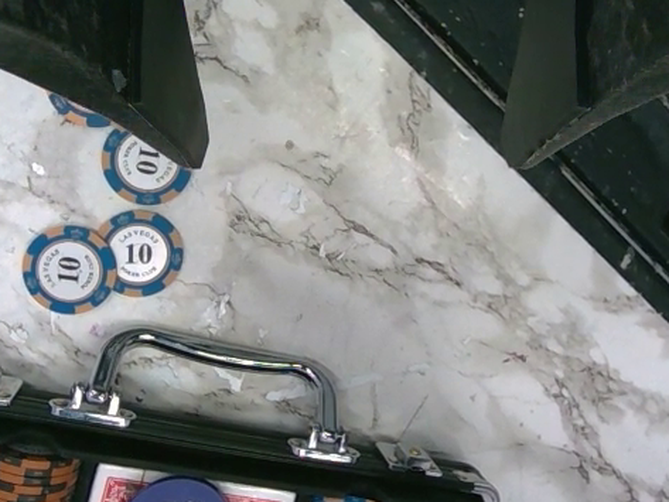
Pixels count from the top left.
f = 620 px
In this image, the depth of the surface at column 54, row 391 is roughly 28.2 centimetres.
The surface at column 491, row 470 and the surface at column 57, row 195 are 26.9 centimetres apart.
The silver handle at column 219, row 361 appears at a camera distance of 28.8 centimetres.
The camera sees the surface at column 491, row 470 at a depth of 34.9 centimetres.
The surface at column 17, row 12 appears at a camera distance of 6.0 centimetres.
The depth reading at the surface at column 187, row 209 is 28.5 centimetres.
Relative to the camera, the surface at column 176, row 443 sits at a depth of 26.3 centimetres.
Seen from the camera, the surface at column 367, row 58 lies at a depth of 29.6 centimetres.
